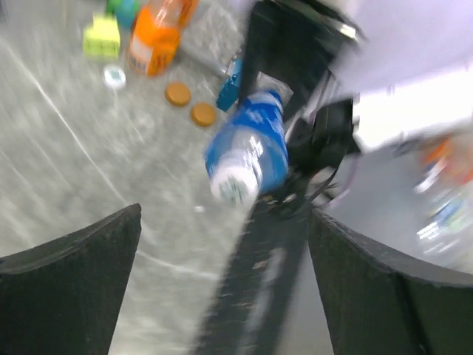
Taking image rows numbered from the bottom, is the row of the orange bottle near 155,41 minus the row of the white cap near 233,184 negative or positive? positive
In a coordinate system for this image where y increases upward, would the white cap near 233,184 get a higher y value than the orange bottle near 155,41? no
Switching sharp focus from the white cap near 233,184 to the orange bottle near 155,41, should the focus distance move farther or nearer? farther
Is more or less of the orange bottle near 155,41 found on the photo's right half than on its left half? less
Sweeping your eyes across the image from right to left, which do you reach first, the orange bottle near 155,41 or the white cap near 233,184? the white cap
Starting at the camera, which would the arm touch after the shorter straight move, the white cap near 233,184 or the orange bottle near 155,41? the white cap
